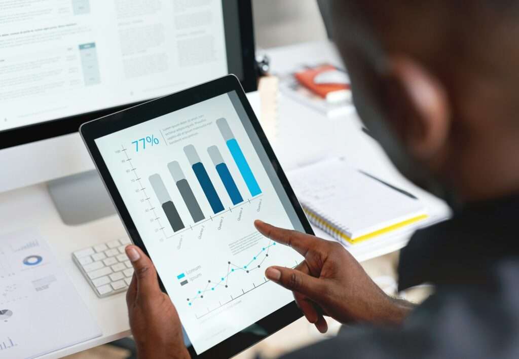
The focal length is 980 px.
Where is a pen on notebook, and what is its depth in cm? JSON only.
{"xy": [390, 185], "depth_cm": 196.2}
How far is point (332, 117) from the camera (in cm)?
229.9
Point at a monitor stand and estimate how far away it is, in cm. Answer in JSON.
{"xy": [81, 198], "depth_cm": 194.8}
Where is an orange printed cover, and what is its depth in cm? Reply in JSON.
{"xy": [320, 87], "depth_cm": 238.7}
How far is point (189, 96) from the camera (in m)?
1.71
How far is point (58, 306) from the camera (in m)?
1.66
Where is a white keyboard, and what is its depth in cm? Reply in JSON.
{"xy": [106, 266], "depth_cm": 174.6}
